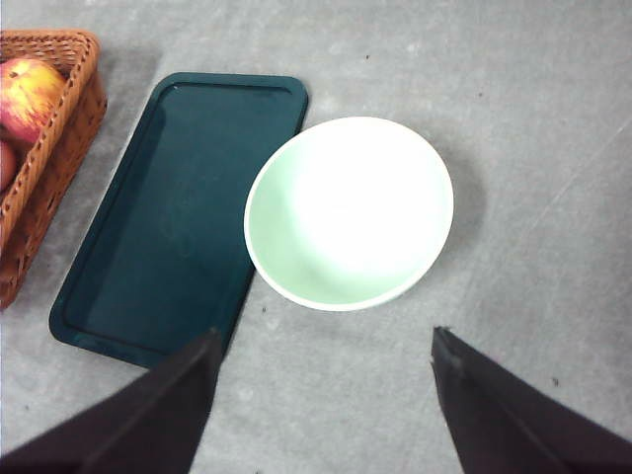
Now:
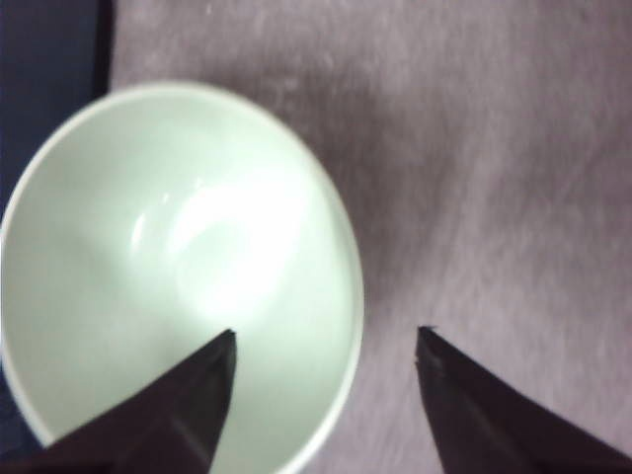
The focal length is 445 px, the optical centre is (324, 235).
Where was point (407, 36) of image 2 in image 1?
[471, 126]
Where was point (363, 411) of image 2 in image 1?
[434, 318]
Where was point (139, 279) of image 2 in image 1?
[300, 235]
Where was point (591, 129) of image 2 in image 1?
[568, 173]
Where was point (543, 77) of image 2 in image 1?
[543, 148]
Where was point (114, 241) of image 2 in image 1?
[294, 208]
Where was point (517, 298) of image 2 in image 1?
[531, 255]
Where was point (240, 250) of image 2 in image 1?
[365, 223]
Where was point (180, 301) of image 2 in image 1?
[322, 251]
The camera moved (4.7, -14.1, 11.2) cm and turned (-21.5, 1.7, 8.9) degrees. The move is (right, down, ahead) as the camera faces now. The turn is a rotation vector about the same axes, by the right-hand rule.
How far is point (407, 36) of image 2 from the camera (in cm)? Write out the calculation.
Same point in image 1: (471, 126)
Lens distortion: small
Without the rotation = (471, 126) rotated by (21.5, -1.7, -8.9) degrees = (447, -104)
Shift in y = -104 − 36 = -140 px
Pixels from centre = -104 − 235 = -339 px
Depth = (focal length × move down − pixels from centre × move ahead) / shift = (445 × (-14.1) − (-339) × 11.2) / (-140) = (-6274.5 − (-3796.8)) / (-140) = -2477.7 / (-140) = 17.7 cm
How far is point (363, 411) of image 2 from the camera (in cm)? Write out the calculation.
Same point in image 1: (434, 318)
Lens distortion: small
Without the rotation = (434, 318) rotated by (21.5, -1.7, -8.9) degrees = (419, 132)
Shift in y = 132 − 411 = -279 px
Pixels from centre = 132 − 235 = -103 px
Depth = (focal length × move down − pixels from centre × move ahead) / shift = (445 × (-14.1) − (-103) × 11.2) / (-279) = (-6274.5 − (-1153.6)) / (-279) = -5120.9 / (-279) = 18.4 cm
